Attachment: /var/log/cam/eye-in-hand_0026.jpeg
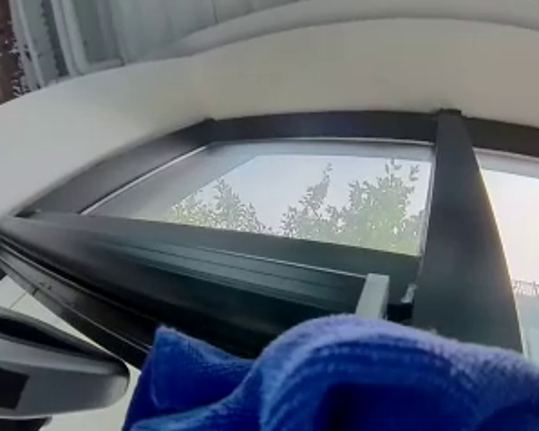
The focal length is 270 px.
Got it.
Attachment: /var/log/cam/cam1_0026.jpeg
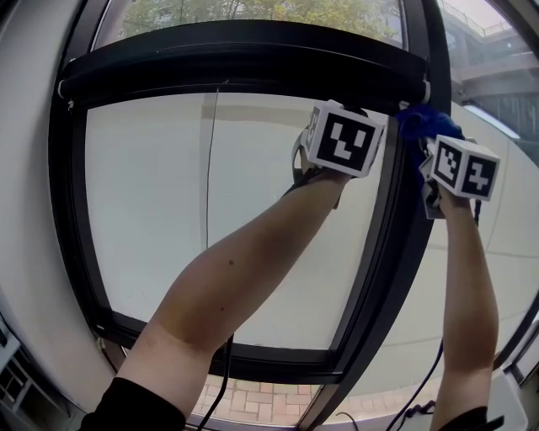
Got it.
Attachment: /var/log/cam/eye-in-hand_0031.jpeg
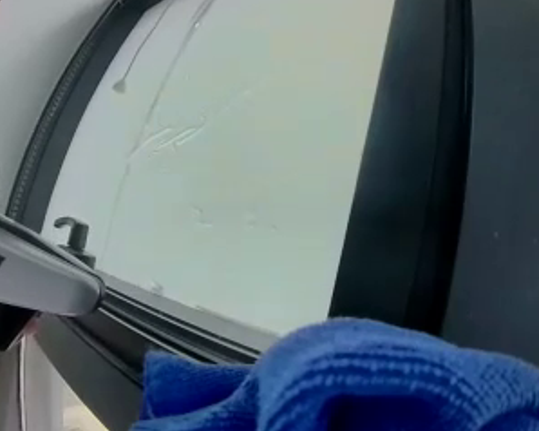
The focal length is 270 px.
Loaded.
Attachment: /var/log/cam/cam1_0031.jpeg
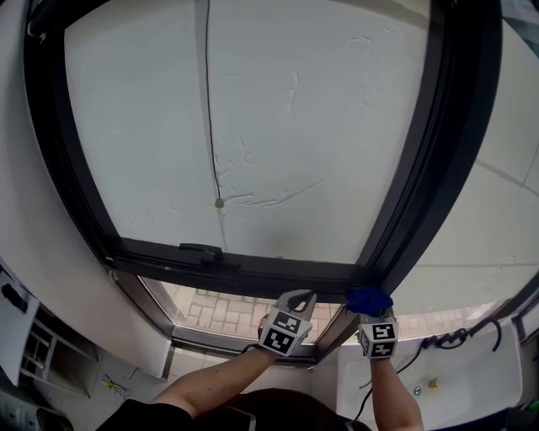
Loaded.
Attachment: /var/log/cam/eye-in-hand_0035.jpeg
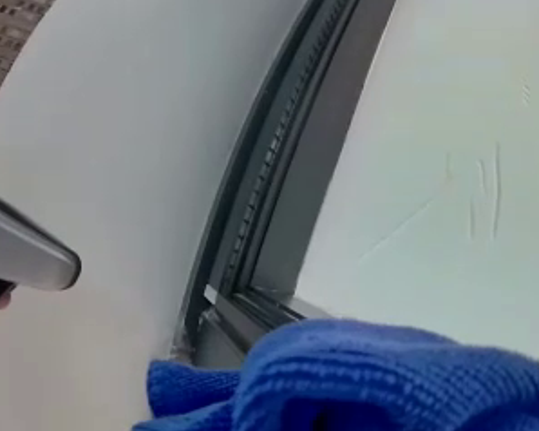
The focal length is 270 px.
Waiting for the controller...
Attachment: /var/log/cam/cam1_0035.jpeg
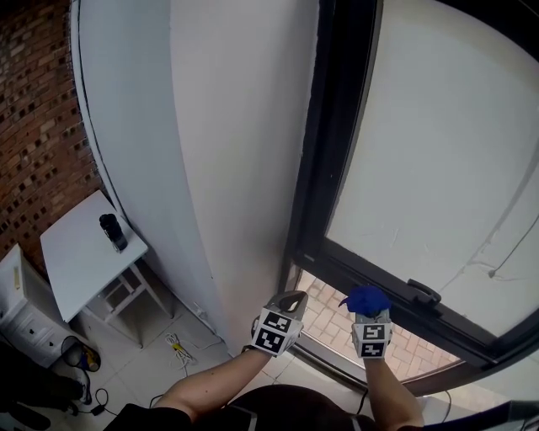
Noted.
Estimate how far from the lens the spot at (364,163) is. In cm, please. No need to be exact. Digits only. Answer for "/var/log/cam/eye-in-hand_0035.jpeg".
27
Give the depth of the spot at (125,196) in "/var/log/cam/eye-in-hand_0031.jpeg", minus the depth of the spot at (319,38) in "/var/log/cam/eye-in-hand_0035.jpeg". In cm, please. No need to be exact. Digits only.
11
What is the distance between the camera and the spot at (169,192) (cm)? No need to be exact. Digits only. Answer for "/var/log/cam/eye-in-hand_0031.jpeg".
35
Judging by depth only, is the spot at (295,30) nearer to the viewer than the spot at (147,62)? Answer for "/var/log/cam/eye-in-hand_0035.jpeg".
no
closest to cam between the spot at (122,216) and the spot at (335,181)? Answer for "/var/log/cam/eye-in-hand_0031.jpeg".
spot at (335,181)
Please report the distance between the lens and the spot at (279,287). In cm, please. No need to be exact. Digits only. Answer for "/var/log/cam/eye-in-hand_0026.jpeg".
14
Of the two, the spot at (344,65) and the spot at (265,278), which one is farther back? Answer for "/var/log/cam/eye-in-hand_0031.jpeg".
spot at (344,65)
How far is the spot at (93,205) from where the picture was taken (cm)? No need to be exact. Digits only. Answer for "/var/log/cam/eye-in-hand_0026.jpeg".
81
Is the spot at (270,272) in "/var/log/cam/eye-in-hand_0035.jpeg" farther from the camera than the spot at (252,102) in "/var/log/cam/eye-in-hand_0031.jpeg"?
no
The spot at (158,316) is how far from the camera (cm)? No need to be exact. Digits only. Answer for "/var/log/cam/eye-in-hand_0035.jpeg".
32
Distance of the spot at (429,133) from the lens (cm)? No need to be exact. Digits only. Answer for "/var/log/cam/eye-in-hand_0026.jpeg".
76
